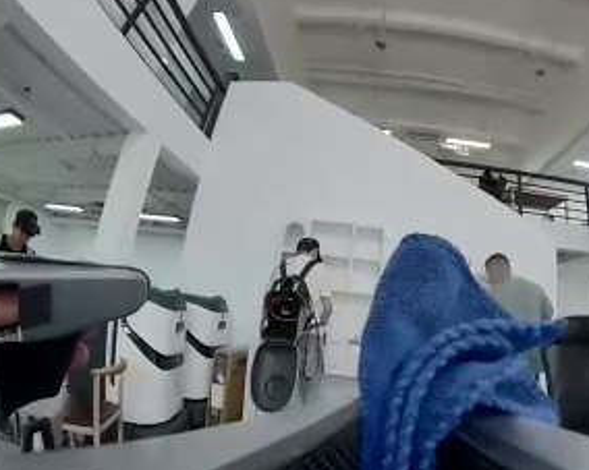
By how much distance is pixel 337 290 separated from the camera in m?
2.829

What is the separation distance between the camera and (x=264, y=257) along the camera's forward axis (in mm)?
3114

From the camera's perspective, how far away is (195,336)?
8.280 feet

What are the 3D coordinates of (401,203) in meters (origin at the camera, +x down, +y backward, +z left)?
(-0.320, -2.989, -1.042)

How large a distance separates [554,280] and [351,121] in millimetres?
2880

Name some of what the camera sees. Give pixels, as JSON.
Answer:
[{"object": "cloth", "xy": [417, 386]}]

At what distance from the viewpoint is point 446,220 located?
9.383 ft

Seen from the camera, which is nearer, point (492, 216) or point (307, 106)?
point (492, 216)

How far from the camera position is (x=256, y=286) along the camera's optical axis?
9.986ft

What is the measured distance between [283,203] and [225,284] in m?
0.971

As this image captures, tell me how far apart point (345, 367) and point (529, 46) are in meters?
5.983

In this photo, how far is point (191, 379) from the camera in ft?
7.894

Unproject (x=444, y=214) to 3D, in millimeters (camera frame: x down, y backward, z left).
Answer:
(-221, -2882, -1481)

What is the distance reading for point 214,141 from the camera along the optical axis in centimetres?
378.2

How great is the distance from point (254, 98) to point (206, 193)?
130.9 cm

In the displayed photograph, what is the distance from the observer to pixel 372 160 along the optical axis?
3.199 metres

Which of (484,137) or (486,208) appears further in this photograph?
(484,137)

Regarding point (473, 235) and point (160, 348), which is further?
point (473, 235)
